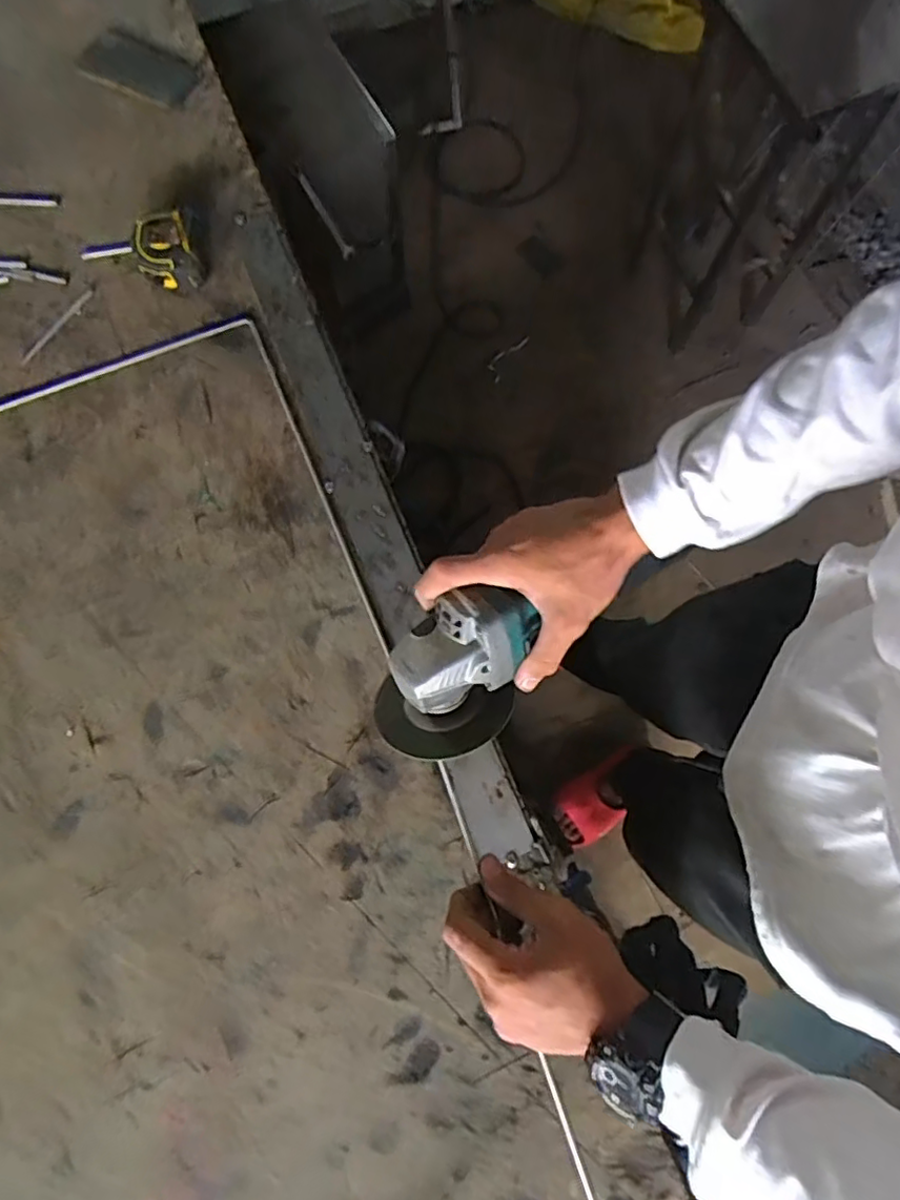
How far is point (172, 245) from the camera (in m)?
0.63
